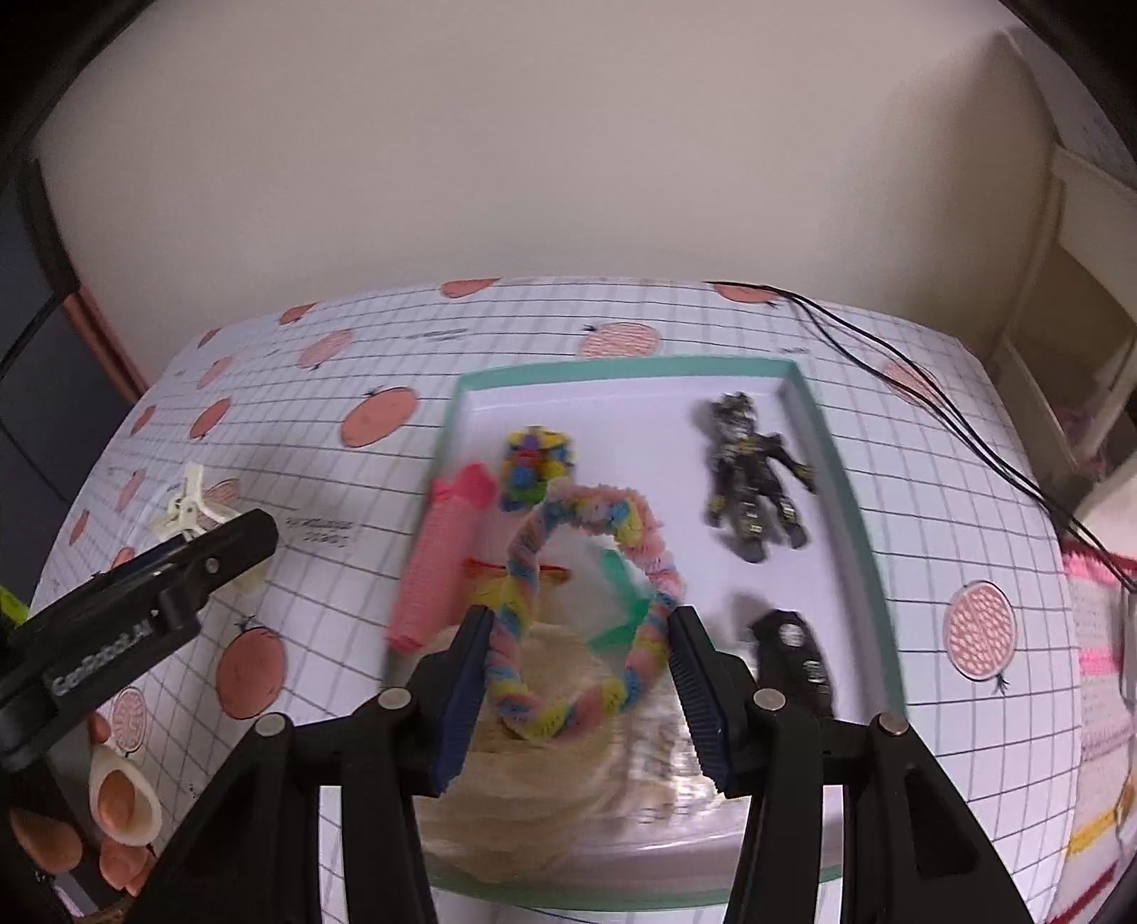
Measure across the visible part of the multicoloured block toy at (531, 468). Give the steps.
Real size ≈ 3.8 cm
Endpoints: (501, 468), (573, 468)
Apparent size = 573 - 501 = 72 px
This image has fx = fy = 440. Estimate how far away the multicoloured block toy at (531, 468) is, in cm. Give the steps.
Distance from the camera = focal length · real size / apparent size = 440 · 3.8 / 72 = 23.2 cm
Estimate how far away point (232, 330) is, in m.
0.54
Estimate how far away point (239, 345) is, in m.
0.49
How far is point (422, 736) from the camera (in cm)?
7.0
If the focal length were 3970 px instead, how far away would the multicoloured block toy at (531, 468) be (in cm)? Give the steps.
Distance from the camera = focal length · real size / apparent size = 3970 · 3.8 / 72 = 209.5 cm
